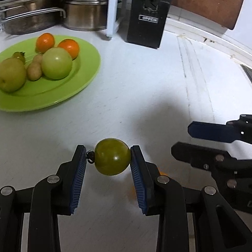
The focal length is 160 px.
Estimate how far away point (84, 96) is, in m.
0.223
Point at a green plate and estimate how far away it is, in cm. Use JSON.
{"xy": [83, 73], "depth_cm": 23.5}
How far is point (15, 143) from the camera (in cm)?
16.4
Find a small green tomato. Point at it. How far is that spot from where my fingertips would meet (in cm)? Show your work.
Where the fingertips would meet: pixel (107, 150), depth ≈ 13.1 cm
Small green tomato: pixel (112, 156), depth ≈ 10.5 cm
Forward = object depth - fingertip depth = 10.5 - 13.1 = -2.6 cm
Right of the fingertips ≈ 0.3 cm
Down from the fingertips ≈ -0.3 cm
Total distance = √(forward² + right² + down²) = √((-2.6)² + 0.3² + (-0.3)²) = 2.6 cm
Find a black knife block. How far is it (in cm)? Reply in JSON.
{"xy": [148, 10], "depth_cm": 29.1}
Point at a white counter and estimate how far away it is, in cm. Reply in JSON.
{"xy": [148, 93], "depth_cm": 23.7}
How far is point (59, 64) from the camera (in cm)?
21.5
